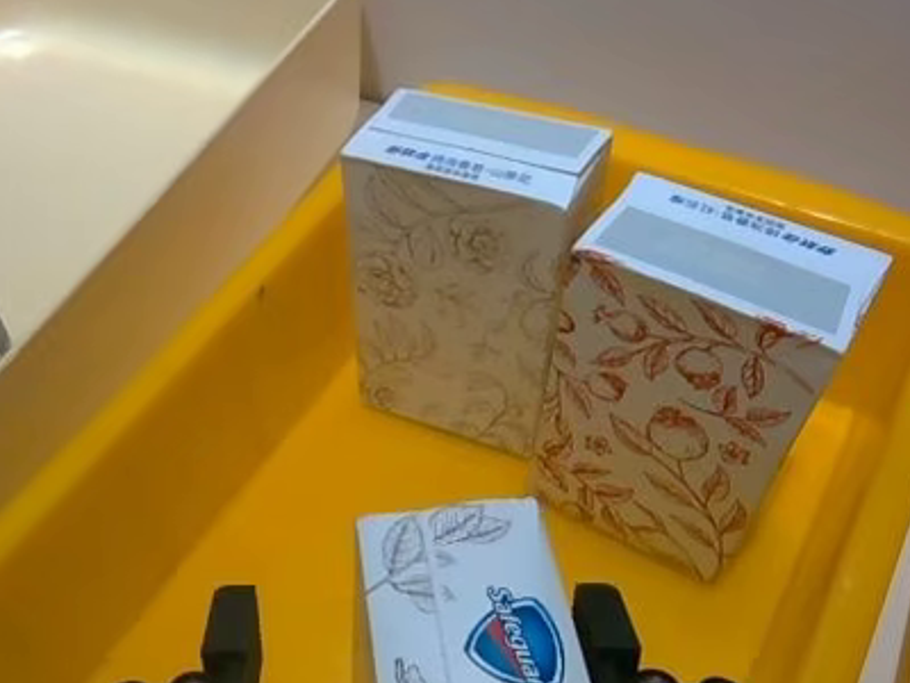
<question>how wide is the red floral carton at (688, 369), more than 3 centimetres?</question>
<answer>Yep.</answer>
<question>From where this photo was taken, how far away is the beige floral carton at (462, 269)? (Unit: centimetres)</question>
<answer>~24.0 centimetres.</answer>
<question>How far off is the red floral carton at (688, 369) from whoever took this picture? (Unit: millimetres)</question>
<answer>~207 millimetres.</answer>
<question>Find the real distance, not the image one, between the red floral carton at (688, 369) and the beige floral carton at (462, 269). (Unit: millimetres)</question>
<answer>~66 millimetres.</answer>
